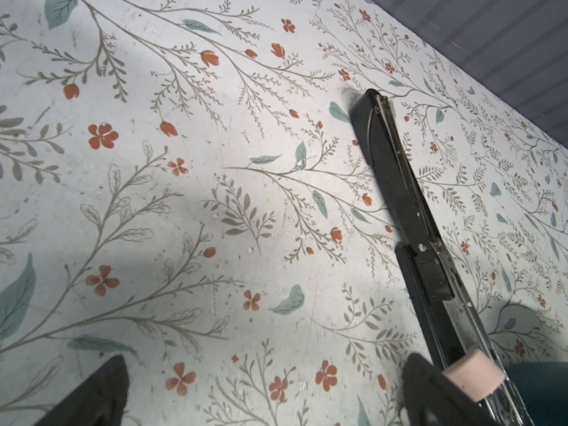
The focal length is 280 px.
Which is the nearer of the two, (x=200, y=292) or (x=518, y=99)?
(x=200, y=292)

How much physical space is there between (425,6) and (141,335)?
0.54 m

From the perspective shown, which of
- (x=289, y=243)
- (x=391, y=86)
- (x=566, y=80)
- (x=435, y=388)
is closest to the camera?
(x=435, y=388)

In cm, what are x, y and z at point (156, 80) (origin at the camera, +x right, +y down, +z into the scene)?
(-9.0, -8.6, 18.8)

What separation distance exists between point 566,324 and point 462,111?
0.931 feet

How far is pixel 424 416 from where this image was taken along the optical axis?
3.40 inches

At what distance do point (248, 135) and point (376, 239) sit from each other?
136 mm

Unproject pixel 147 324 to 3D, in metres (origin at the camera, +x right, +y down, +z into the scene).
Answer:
(-0.072, 0.055, 0.142)

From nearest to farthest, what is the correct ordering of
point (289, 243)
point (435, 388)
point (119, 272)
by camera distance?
point (435, 388) < point (119, 272) < point (289, 243)

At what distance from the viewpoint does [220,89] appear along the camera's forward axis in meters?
0.21

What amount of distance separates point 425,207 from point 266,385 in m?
0.19

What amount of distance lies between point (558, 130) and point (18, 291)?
2.893 feet

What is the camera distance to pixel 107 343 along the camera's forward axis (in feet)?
0.43

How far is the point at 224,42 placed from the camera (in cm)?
23.1

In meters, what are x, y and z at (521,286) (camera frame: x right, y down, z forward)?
(0.273, 0.079, 0.343)

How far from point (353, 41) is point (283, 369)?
0.33 m

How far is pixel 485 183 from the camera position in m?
0.38

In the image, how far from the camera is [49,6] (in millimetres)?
165

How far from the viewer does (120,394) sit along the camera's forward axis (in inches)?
3.44

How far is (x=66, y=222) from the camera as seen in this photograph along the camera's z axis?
0.14 meters

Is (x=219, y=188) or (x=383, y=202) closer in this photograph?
(x=219, y=188)

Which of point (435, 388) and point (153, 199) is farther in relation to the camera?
point (153, 199)

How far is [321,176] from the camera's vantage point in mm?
239
